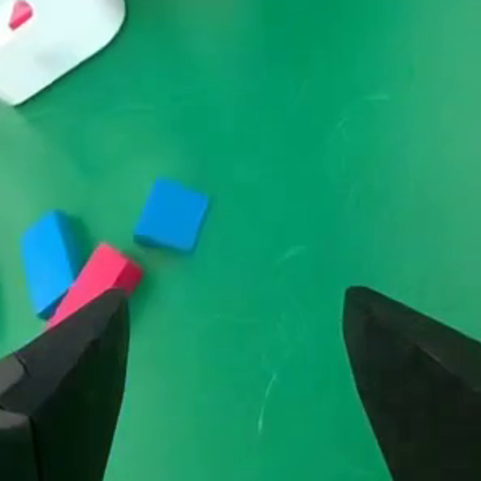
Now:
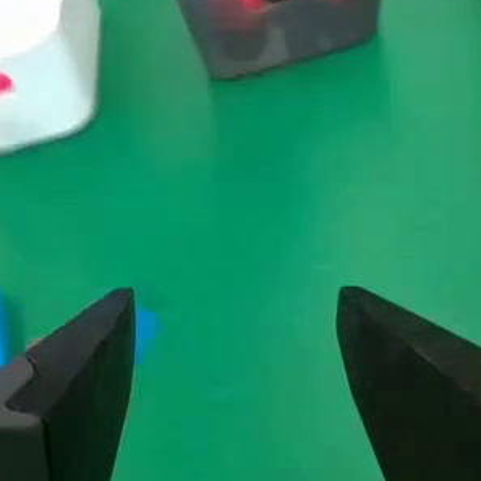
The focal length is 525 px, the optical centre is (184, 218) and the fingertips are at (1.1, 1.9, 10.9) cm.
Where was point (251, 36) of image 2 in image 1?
out of view
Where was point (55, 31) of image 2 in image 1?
out of view
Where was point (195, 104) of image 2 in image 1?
out of view
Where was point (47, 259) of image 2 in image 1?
[104, 171]
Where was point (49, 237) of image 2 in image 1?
[102, 149]
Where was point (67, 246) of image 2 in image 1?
[119, 154]
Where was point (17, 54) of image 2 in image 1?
out of view
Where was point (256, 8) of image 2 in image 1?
out of view
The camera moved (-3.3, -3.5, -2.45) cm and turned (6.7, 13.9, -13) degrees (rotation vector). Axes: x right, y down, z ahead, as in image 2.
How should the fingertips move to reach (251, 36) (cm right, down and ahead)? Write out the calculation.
Match in image 1: out of view, so can't triangulate
Estimated depth ≈ 32.8 cm
Right of the camera = (x - centre x) * depth / focal length = (251 - 184) * 32.8 / 525 = 4.2 cm
Down from the camera = (y - centre y) * depth / focal length = (36 - 218) * 32.8 / 525 = -11.4 cm
Offset = (right, down, depth) - fingertips = (4.2, -11.4, 32.8) - (1.1, 1.9, 10.9) = (3.1, -13.3, 21.9) cm
Would closing now pinch that exact spot? no
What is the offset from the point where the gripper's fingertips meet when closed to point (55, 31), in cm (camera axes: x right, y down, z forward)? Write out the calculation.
Match in image 1: out of view, so can't triangulate
Estimated depth ≈ 32.0 cm
Right of the camera = (x - centre x) * depth / focal length = (55 - 184) * 32.0 / 525 = -7.9 cm
Down from the camera = (y - centre y) * depth / focal length = (31 - 218) * 32.0 / 525 = -11.4 cm
Offset = (right, down, depth) - fingertips = (-7.9, -11.4, 32.0) - (1.1, 1.9, 10.9) = (-9.0, -13.3, 21.1) cm
Would closing now pinch that exact spot? no
